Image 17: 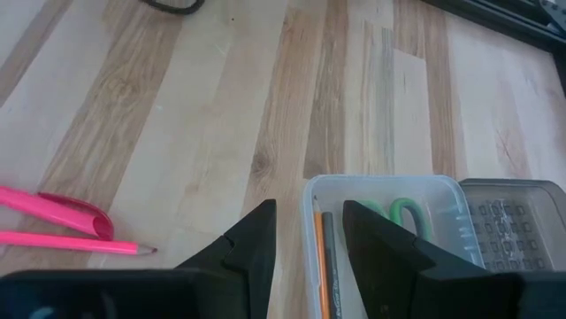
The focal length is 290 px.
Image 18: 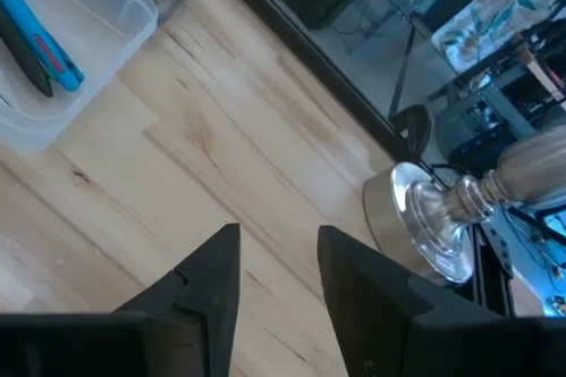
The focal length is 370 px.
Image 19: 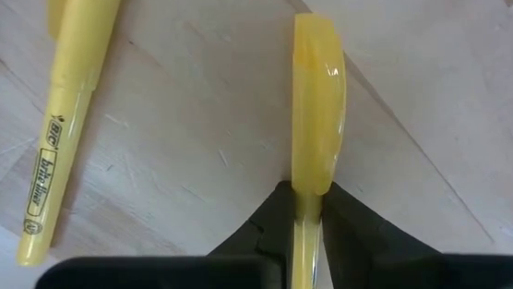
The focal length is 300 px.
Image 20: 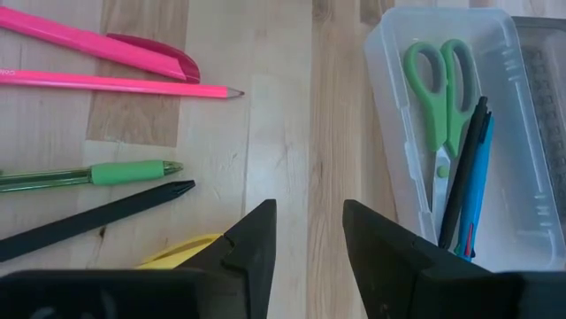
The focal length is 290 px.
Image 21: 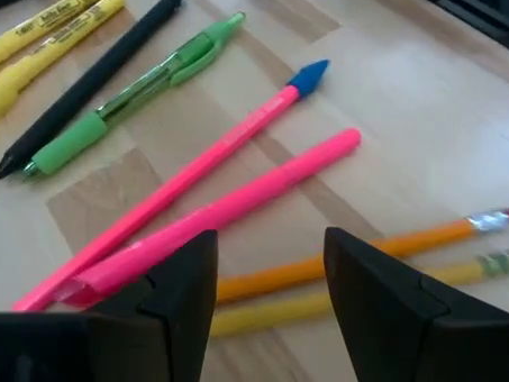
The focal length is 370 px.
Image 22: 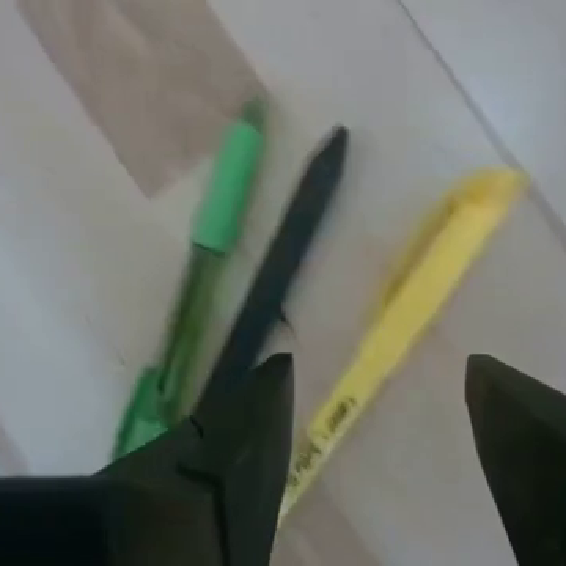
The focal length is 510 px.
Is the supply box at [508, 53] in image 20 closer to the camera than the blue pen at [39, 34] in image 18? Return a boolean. false
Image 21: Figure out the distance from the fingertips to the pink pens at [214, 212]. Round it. about 4 centimeters
